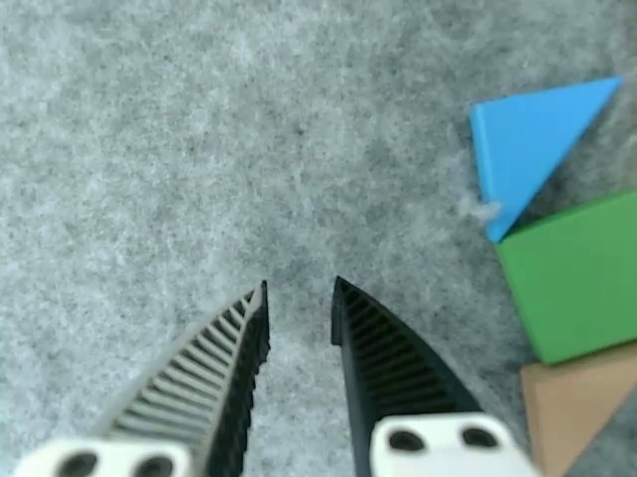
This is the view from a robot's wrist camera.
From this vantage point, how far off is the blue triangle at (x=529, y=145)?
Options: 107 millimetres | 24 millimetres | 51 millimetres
107 millimetres
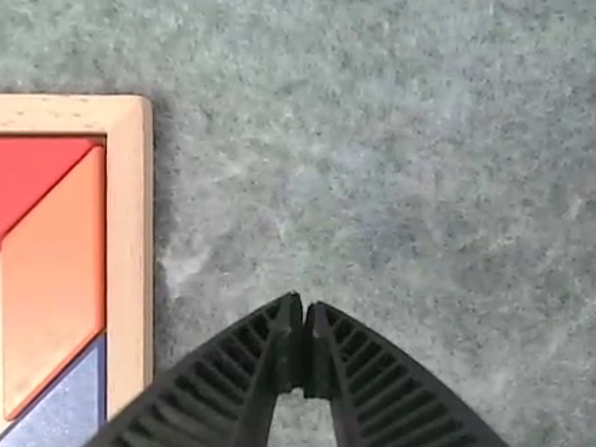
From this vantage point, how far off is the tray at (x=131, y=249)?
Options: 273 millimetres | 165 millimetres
165 millimetres
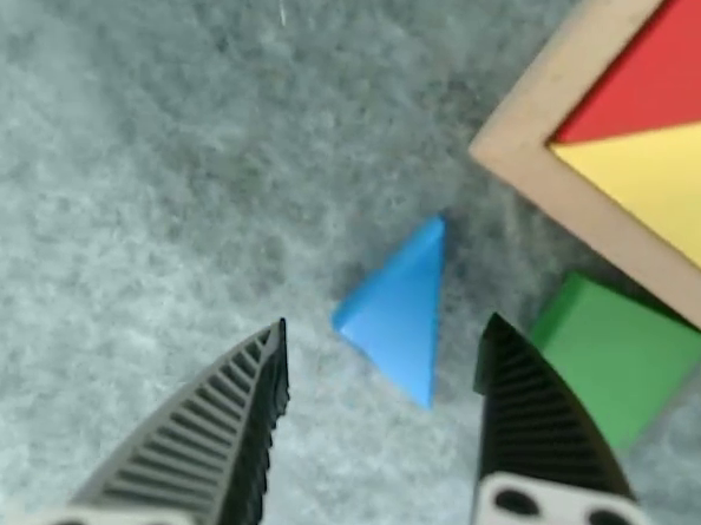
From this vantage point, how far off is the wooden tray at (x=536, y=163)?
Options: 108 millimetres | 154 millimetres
108 millimetres
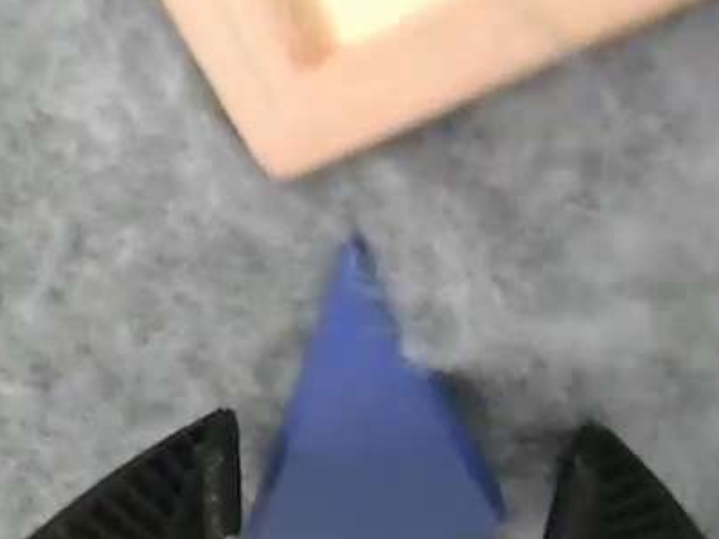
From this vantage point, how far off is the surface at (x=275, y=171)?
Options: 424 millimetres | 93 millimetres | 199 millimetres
93 millimetres
